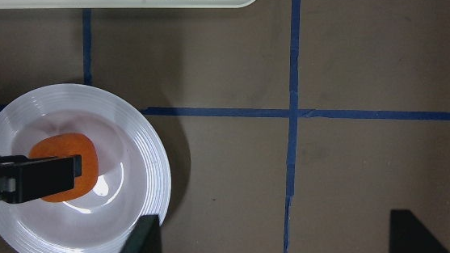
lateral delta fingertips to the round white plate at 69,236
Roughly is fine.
9 in left
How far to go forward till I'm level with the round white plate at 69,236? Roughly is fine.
about 11 in
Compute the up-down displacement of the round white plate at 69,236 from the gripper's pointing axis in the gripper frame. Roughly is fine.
6 in down
